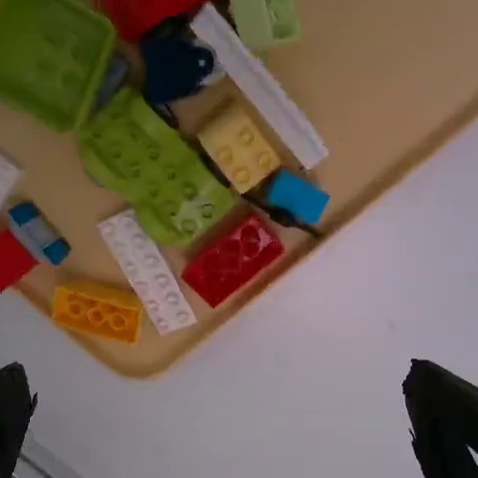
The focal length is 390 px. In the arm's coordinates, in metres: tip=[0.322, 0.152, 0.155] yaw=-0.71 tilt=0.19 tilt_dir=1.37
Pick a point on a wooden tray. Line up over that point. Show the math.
Wooden tray: at (389, 75)
Spot straight below the gripper: (241, 224)
Offset right in the picture ~ 0.085 m
Offset up in the picture ~ 0.089 m
Picture right, in the arm's axes = (cos(yaw), sin(yaw)) = (cos(-0.71), sin(-0.71)) = (0.758, -0.652)
Picture up, in the arm's axes = (-sin(yaw), cos(yaw)) = (0.652, 0.758)
Move = offset right * picture right + offset up * picture up = 0.085 * (0.758, -0.652) + 0.089 * (0.652, 0.758) = (0.122, 0.012) m
New position = tip + move = (0.322, 0.152) + (0.122, 0.012) = (0.444, 0.164) m
Distance to move = sqrt(0.122**2 + 0.012**2) = 0.123 m
Lined up to begin with (within 0.02 m)? 0.123 >= 0.02, so no
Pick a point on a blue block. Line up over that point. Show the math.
Blue block: at (292, 193)
Spot straight below the gripper: (241, 224)
Offset right in the picture ~ 0.029 m
Offset up in the picture ~ 0.023 m
Picture right, in the arm's axes = (cos(yaw), sin(yaw)) = (cos(-0.71), sin(-0.71)) = (0.758, -0.652)
Picture up, in the arm's axes = (-sin(yaw), cos(yaw)) = (0.652, 0.758)
Move = offset right * picture right + offset up * picture up = 0.029 * (0.758, -0.652) + 0.023 * (0.652, 0.758) = (0.037, -0.001) m
New position = tip + move = (0.322, 0.152) + (0.037, -0.001) = (0.359, 0.151) m
Distance to move = sqrt(0.037**2 + (-0.001)**2) = 0.037 m
Lined up to begin with (within 0.02 m)? 0.037 >= 0.02, so no
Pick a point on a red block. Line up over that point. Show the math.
Red block: at (241, 254)
Spot straight below the gripper: (241, 224)
Offset right in the picture ~ 0.000 m
Offset up in the picture ~ -0.020 m
Picture right, in the arm's axes = (cos(yaw), sin(yaw)) = (cos(-0.71), sin(-0.71)) = (0.758, -0.652)
Picture up, in the arm's axes = (-sin(yaw), cos(yaw)) = (0.652, 0.758)
Move = offset right * picture right + offset up * picture up = 0.000 * (0.758, -0.652) + (-0.020) * (0.652, 0.758) = (-0.013, -0.015) m
New position = tip + move = (0.322, 0.152) + (-0.013, -0.015) = (0.309, 0.137) m
Distance to move = sqrt((-0.013)**2 + (-0.015)**2) = 0.01985 m
Lined up to begin with (within 0.02 m)? 0.01985 < 0.02, so yes
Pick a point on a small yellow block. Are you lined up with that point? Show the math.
Small yellow block: at (232, 138)
Spot straight below the gripper: (241, 224)
Offset right in the picture ~ -0.007 m
Offset up in the picture ~ 0.052 m
Picture right, in the arm's axes = (cos(yaw), sin(yaw)) = (cos(-0.71), sin(-0.71)) = (0.758, -0.652)
Picture up, in the arm's axes = (-sin(yaw), cos(yaw)) = (0.652, 0.758)
Move = offset right * picture right + offset up * picture up = -0.007 * (0.758, -0.652) + 0.052 * (0.652, 0.758) = (0.029, 0.044) m
New position = tip + move = (0.322, 0.152) + (0.029, 0.044) = (0.351, 0.196) m
Distance to move = sqrt(0.029**2 + 0.044**2) = 0.053 m
Lined up (within 0.02 m)? 0.053 >= 0.02, so no
